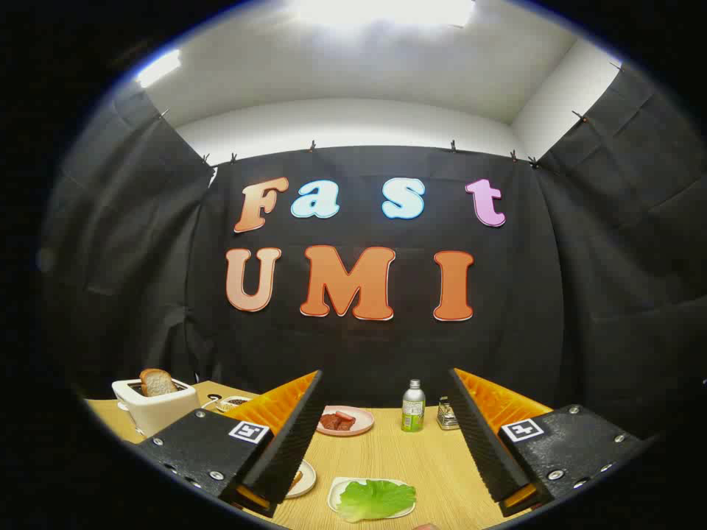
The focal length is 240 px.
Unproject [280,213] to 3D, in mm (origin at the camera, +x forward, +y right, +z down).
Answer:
(1161, -376, -299)

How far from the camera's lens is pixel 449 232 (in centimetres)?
98.1

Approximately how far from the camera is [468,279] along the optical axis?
0.891 metres

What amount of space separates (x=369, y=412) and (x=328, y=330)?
383mm

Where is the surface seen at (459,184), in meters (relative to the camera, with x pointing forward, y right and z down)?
(1.085, 0.527, -0.483)

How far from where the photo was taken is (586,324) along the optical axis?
574mm

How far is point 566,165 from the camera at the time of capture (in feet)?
2.636

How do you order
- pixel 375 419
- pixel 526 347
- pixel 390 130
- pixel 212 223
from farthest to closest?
pixel 390 130 → pixel 212 223 → pixel 526 347 → pixel 375 419

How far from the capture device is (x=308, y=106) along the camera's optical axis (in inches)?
85.41

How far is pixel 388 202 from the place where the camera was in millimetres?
1079

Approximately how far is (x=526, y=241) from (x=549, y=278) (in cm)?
22.4

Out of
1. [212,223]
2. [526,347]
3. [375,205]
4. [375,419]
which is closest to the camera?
[375,419]

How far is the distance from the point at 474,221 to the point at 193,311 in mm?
1469

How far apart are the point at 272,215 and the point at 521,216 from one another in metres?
1.243

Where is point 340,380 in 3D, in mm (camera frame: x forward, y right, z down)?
(806, -63, 492)

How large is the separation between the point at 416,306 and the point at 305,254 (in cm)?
52.2

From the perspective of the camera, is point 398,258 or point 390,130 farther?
point 390,130

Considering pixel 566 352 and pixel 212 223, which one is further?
pixel 212 223

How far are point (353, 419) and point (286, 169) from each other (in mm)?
1434

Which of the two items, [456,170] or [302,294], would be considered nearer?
[302,294]

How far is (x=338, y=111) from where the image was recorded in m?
2.102

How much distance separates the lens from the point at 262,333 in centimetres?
93.8

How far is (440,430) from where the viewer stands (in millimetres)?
478
